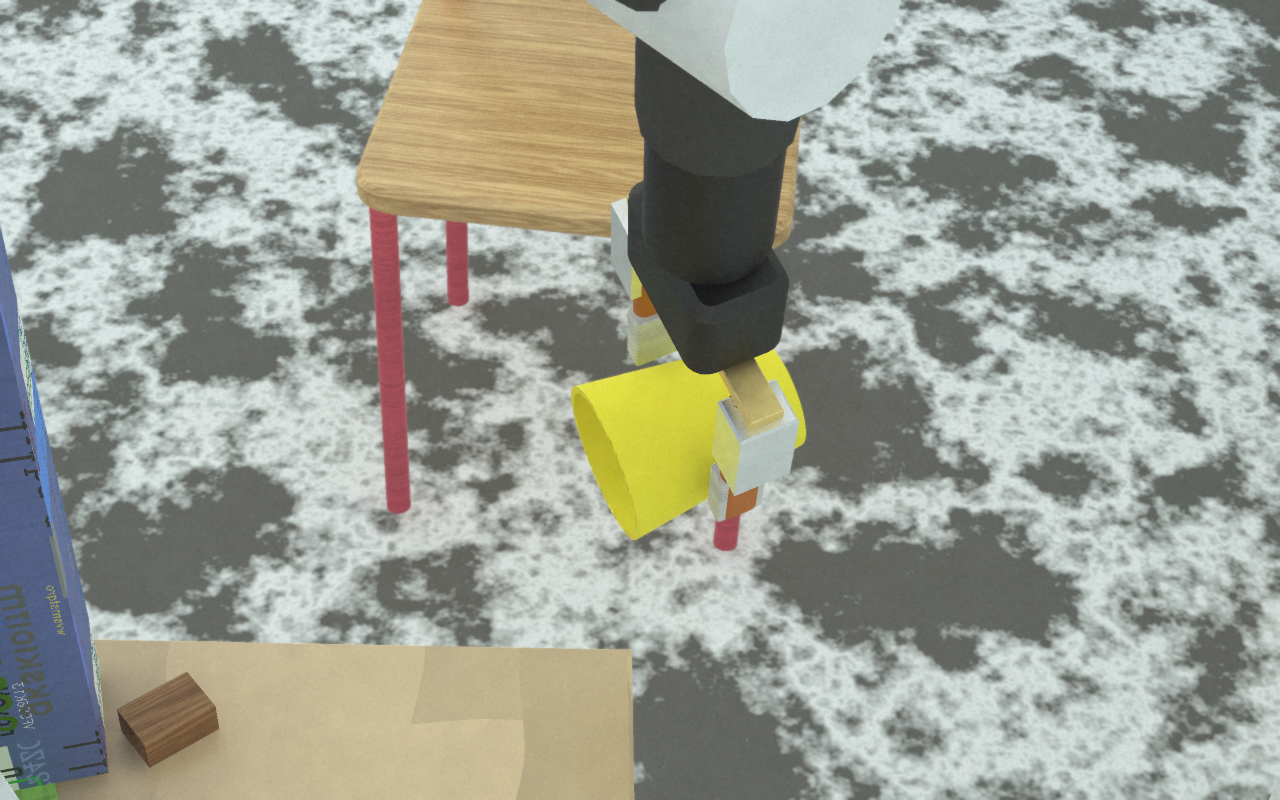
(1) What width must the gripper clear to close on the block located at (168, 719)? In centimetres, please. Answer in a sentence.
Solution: To grasp the block located at (168, 719), the gripper must open about 3.5 cm.
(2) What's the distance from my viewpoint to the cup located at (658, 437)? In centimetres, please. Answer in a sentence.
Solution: The z-distance from the camera to the cup located at (658, 437) is 72.2 cm.
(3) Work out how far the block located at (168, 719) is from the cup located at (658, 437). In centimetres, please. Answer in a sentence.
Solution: The real-world distance between the block located at (168, 719) and the cup located at (658, 437) is approximately 23.0 cm.
